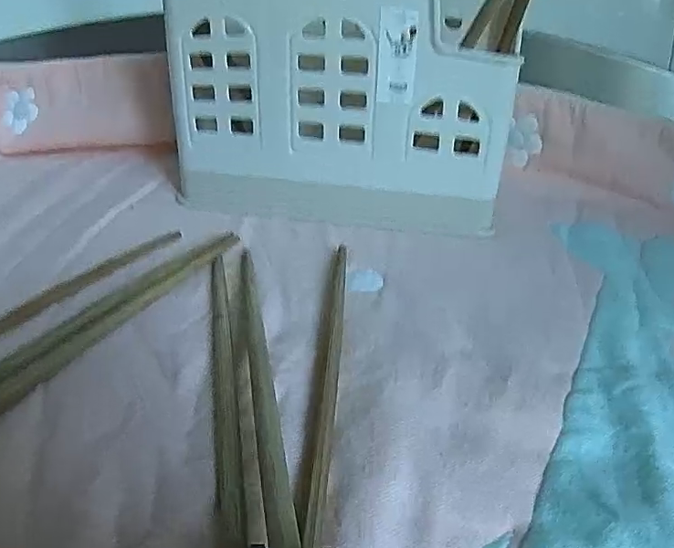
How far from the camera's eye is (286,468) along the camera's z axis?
5.98 inches

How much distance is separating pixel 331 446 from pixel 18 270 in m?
0.203

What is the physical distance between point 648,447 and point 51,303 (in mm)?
262

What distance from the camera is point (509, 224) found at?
34.1cm

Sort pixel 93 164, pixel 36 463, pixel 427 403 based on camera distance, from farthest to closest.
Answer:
pixel 93 164
pixel 427 403
pixel 36 463

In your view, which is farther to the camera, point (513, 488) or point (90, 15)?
point (90, 15)

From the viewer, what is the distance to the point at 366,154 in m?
0.304

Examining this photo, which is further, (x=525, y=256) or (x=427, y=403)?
(x=525, y=256)

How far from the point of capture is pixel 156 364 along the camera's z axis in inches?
8.09

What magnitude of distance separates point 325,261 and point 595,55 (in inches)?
10.50

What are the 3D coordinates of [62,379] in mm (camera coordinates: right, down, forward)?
(-106, 37, 197)

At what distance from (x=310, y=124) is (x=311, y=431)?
7.10 inches

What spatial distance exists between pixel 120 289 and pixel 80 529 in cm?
13.3

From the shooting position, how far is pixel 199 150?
0.322m

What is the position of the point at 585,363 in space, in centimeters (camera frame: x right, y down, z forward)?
(10.7, 3.3, 22.4)

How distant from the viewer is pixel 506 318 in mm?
247

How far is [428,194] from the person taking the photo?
0.312m

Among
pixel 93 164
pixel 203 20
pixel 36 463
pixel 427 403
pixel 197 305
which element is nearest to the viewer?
pixel 36 463

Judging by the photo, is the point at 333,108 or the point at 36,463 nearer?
the point at 36,463

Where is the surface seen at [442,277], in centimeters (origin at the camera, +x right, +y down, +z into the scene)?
(5.2, 0.0, 27.6)

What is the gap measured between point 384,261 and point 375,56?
10.7 centimetres

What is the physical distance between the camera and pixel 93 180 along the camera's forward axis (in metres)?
0.379

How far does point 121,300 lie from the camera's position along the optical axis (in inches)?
9.51
